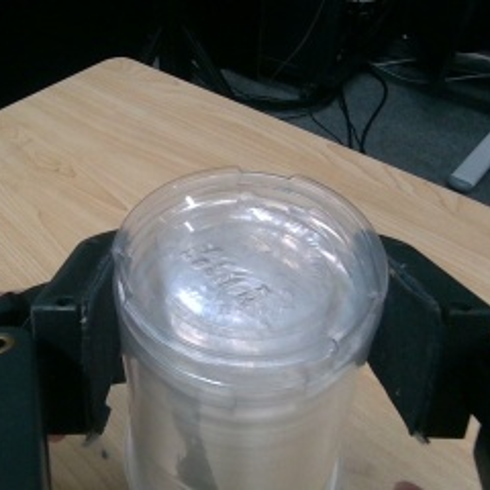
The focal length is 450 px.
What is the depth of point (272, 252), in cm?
8.8
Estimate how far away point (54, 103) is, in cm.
50.2
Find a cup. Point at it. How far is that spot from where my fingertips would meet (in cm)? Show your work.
Where the fingertips would meet: pixel (230, 270), depth ≈ 11.2 cm
Cup: pixel (252, 270), depth ≈ 8.6 cm
Ahead = object depth − fingertip depth = 8.6 − 11.2 = -2.6 cm
Right of the fingertips ≈ 0.2 cm
Down from the fingertips ≈ -0.2 cm
Straight-line distance = √(ahead² + right² + down²) = √((-2.6)² + 0.2² + (-0.2)²) = 2.6 cm
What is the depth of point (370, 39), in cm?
164.3
